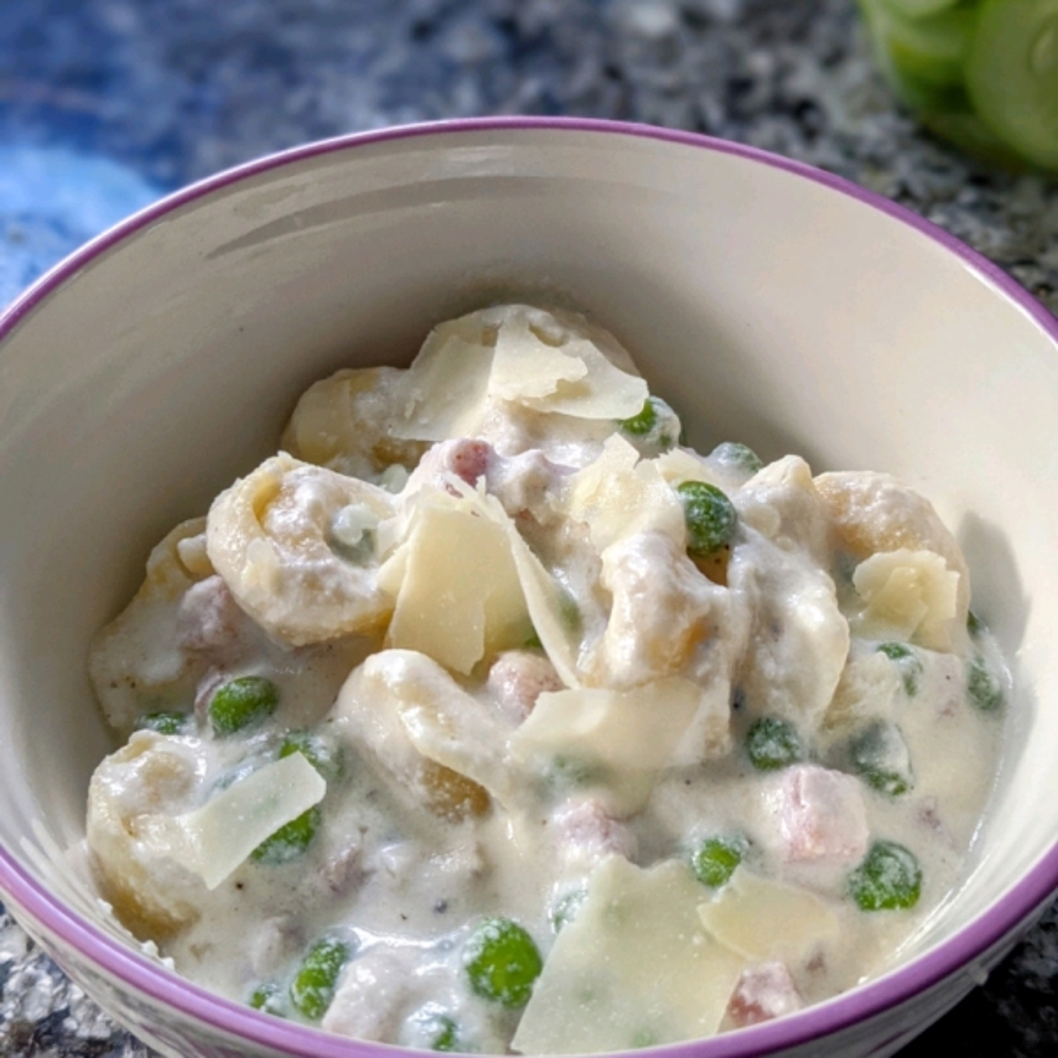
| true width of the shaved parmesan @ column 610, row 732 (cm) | 1.3 |
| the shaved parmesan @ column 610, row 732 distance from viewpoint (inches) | 9.2 |
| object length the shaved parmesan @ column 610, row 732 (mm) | 20 |
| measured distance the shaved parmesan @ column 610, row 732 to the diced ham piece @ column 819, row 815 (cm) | 2.5 |
